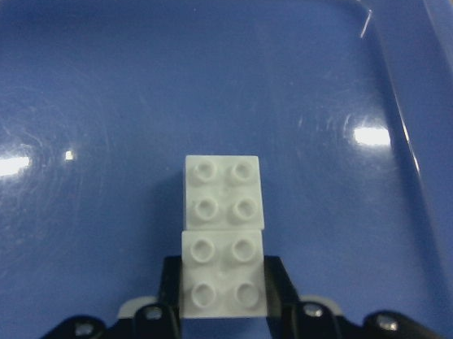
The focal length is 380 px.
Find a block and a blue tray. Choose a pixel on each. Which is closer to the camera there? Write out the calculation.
Block: at (222, 186), depth ≈ 15.6 cm
Blue tray: at (90, 67), depth ≈ 19.9 cm
Depths: 15.6 < 19.9
Closer: block
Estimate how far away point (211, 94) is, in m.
0.20
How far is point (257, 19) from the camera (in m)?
0.22
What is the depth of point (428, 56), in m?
0.19
